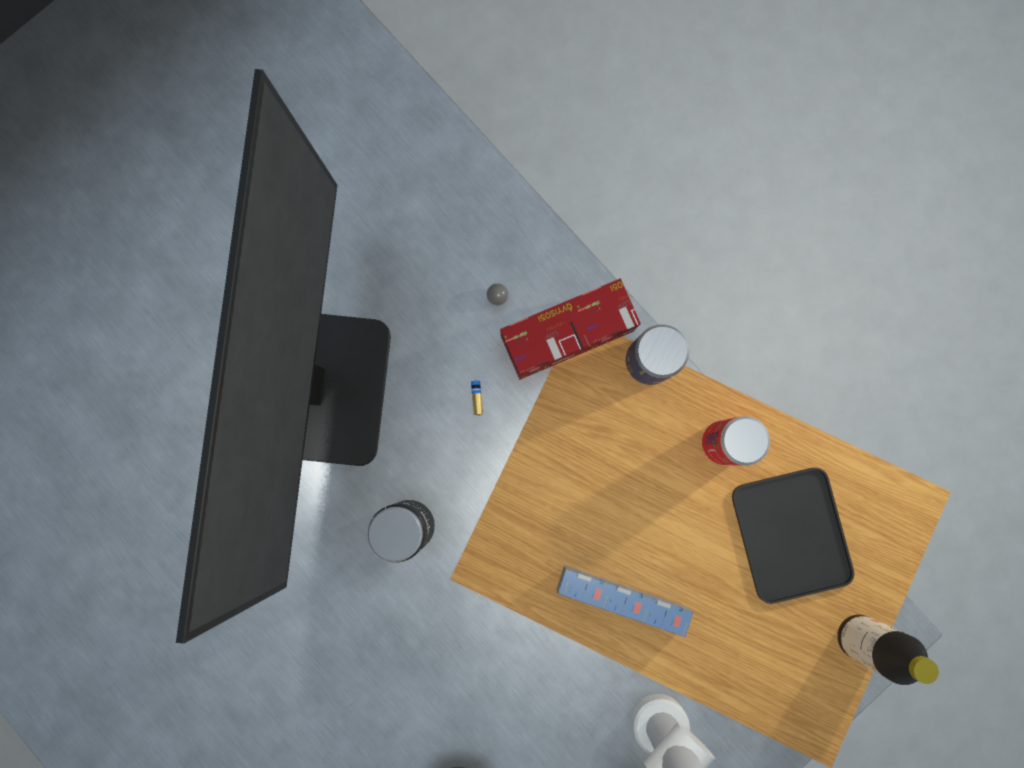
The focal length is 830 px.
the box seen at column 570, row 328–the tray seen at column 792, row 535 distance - 1.5 ft
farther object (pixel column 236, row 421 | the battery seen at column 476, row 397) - The battery seen at column 476, row 397
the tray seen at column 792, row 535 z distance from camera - 4.0 ft
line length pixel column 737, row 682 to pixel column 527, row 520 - 1.2 ft
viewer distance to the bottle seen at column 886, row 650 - 3.5 ft
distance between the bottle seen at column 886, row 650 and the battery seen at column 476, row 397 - 2.1 ft
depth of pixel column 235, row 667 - 3.9 ft
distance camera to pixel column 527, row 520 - 4.0 ft
